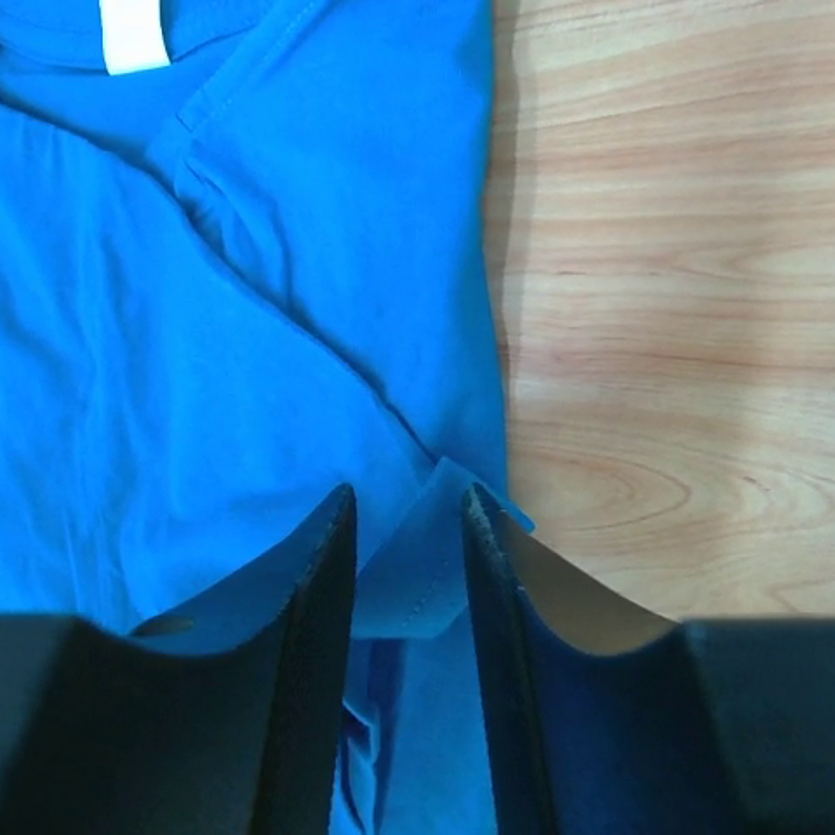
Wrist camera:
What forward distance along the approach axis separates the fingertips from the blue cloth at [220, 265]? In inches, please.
2.6
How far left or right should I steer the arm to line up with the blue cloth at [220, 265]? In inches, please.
2.0 to the left
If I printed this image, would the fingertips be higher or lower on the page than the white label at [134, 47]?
lower
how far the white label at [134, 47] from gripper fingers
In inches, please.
6.0
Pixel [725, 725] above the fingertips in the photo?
no
